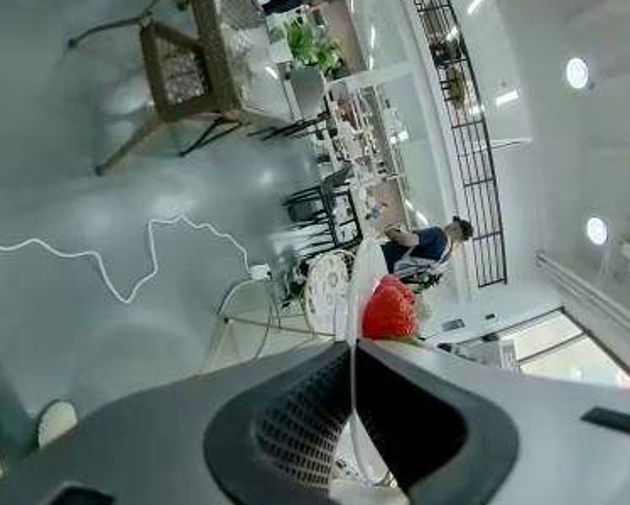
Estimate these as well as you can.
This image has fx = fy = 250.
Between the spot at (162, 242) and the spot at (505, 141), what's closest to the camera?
the spot at (162, 242)
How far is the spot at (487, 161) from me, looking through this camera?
4.46m
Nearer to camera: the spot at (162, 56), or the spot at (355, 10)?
the spot at (162, 56)
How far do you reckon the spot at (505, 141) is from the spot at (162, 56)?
6.08m
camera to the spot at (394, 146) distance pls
4.91m
